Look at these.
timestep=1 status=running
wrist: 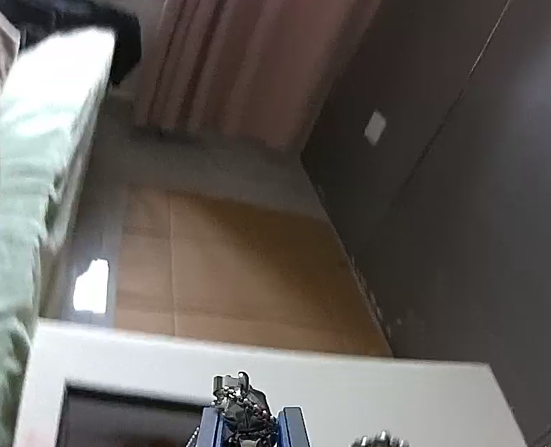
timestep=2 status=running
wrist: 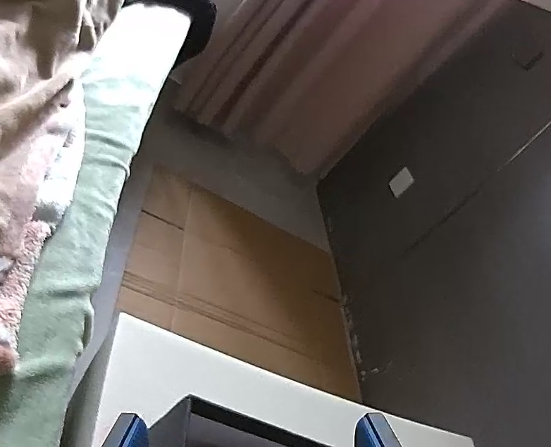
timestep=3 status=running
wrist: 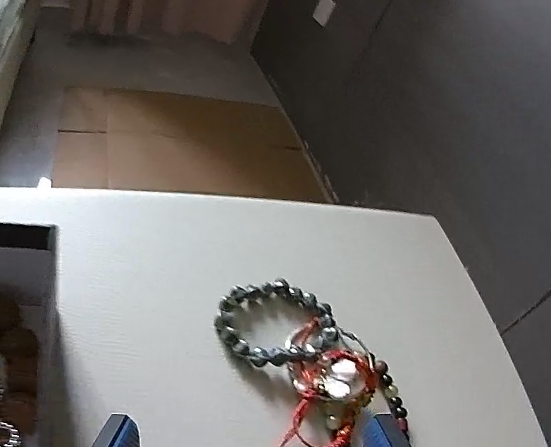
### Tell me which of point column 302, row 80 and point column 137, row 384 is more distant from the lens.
Point column 302, row 80, I'd say.

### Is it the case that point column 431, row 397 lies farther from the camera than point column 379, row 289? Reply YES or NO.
NO

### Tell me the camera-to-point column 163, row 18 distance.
1384 millimeters or so.

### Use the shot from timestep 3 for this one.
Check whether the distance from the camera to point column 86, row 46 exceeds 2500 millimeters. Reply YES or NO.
NO

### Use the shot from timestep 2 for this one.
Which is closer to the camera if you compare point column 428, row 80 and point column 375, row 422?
Should be point column 375, row 422.

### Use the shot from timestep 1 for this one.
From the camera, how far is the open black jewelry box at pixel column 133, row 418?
Approximately 198 millimeters.

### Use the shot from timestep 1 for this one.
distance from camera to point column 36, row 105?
Depth: 540 millimeters.

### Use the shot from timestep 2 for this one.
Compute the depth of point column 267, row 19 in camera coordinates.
Maybe 1319 millimeters.

